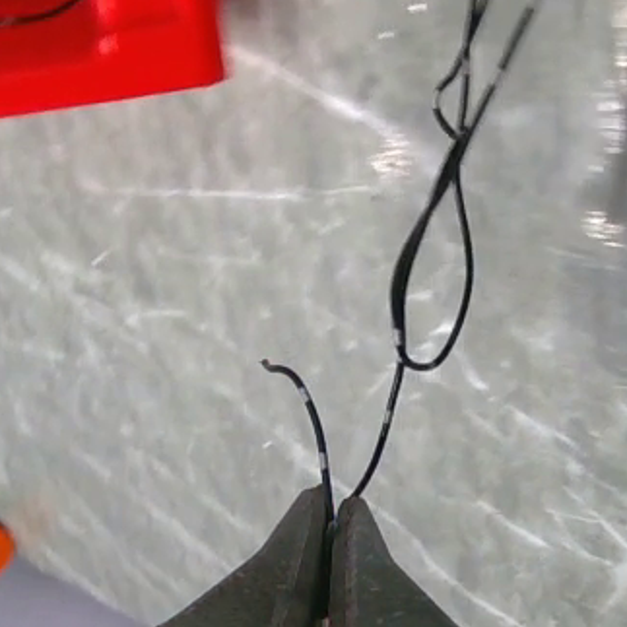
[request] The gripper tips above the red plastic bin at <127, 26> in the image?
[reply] no
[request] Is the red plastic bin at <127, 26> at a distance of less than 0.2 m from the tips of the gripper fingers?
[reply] yes
